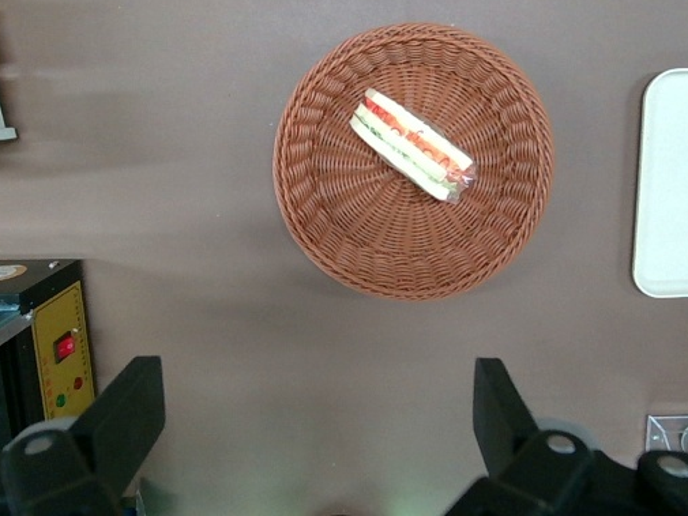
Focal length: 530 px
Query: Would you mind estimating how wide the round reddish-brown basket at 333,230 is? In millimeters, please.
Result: 294
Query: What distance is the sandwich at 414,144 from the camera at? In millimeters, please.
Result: 508
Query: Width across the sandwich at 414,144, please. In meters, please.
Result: 0.054
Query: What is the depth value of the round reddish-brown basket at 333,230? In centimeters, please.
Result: 60.4
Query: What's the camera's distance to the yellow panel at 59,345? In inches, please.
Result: 23.3
